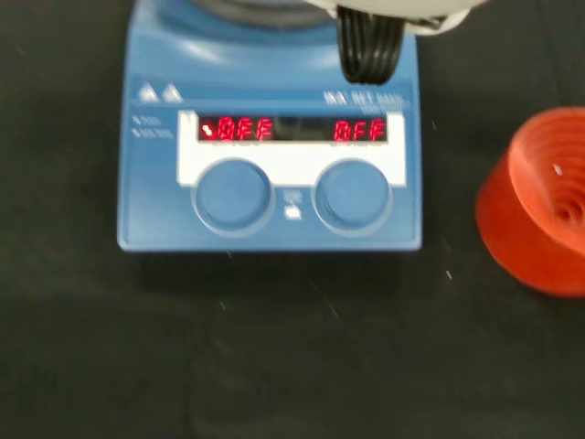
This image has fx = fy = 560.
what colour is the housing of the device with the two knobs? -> Blue
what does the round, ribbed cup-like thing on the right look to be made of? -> Plastic, by the look of it
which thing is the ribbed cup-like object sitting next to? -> It's to the right of the device with two knobs and a digital display.
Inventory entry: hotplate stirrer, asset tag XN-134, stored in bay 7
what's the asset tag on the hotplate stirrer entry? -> The asset tag is XN-134.
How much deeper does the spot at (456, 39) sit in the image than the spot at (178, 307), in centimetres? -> Around 10.3 cm.
